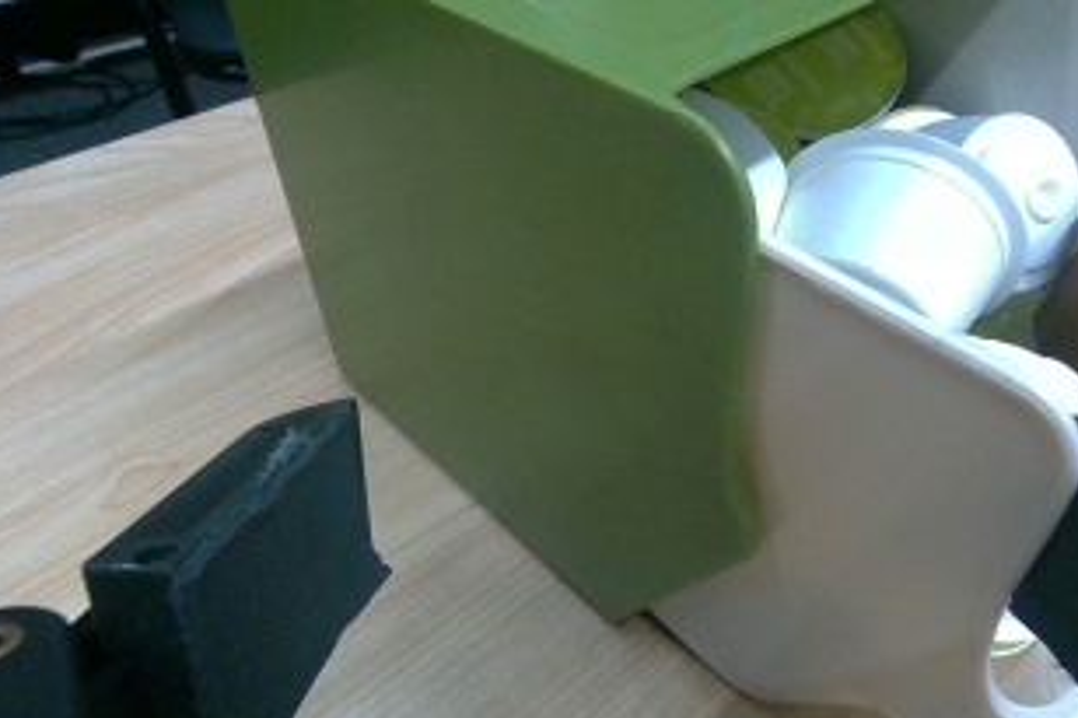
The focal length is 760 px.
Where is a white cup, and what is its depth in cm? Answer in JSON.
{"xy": [897, 211], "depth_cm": 13.6}
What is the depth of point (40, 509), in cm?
20.1
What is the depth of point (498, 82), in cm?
10.7
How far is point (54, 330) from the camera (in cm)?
24.7
